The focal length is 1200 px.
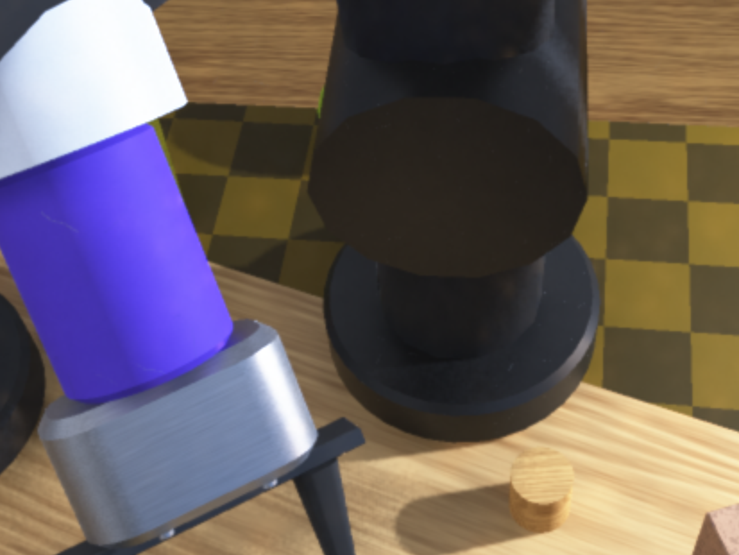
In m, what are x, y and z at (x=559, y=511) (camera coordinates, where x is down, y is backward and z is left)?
(0.109, -0.561, -0.089)

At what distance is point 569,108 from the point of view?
0.453 metres

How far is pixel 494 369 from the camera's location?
591 millimetres

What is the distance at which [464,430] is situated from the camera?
0.593m

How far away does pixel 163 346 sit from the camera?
340 millimetres

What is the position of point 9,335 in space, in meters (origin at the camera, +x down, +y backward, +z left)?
(0.030, -0.625, 0.188)

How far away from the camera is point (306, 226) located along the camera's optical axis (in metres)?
0.700

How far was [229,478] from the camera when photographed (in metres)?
0.355

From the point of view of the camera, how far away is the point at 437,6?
414 millimetres

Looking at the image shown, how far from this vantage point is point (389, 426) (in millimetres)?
616
